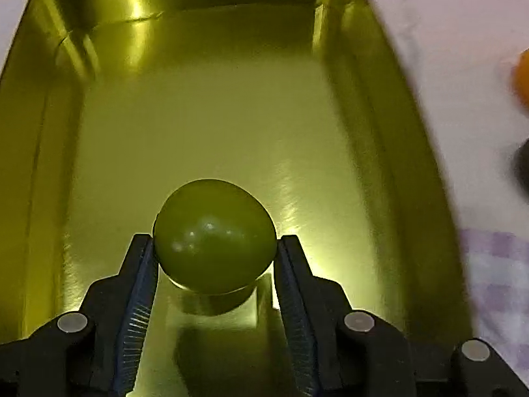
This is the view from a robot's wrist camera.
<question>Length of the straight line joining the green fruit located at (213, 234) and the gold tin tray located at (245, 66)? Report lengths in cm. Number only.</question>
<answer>12.8</answer>
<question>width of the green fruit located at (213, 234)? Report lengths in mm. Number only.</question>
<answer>34</answer>
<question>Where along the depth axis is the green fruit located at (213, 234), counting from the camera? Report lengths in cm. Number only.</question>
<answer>10.6</answer>
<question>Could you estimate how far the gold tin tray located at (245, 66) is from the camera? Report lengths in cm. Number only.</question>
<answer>21.4</answer>
